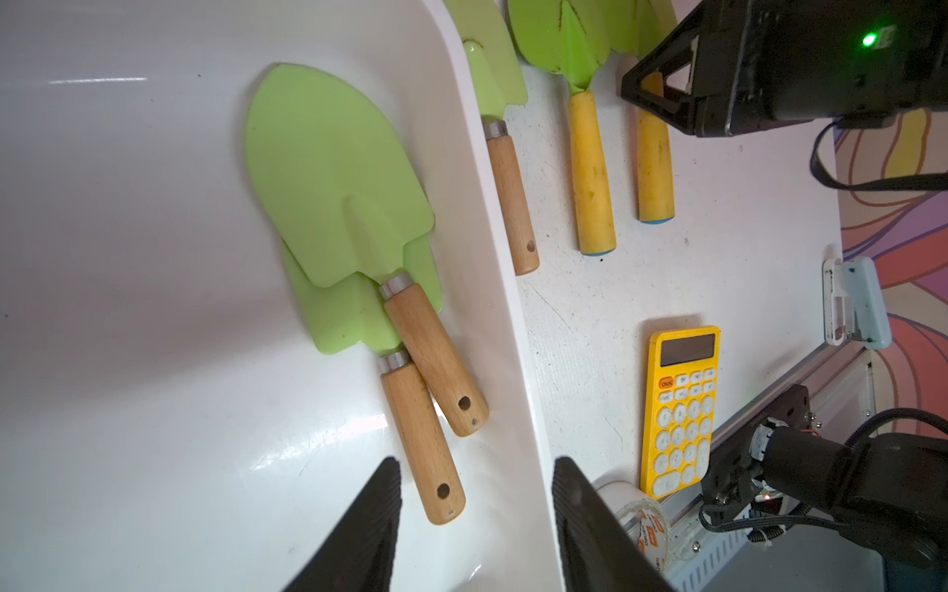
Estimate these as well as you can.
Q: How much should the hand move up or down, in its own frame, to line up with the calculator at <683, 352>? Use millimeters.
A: 80 mm down
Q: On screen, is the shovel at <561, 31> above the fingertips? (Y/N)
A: Y
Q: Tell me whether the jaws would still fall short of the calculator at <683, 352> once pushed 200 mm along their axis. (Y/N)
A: N
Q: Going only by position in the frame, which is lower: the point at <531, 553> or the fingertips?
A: the point at <531, 553>
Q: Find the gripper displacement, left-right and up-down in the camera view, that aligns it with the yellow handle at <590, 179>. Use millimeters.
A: 77 mm right, 51 mm up
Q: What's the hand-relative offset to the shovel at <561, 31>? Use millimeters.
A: 55 mm right, 132 mm up, 195 mm forward
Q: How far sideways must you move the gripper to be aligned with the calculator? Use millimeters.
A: 175 mm right
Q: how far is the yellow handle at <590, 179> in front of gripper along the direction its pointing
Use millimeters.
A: around 165 mm
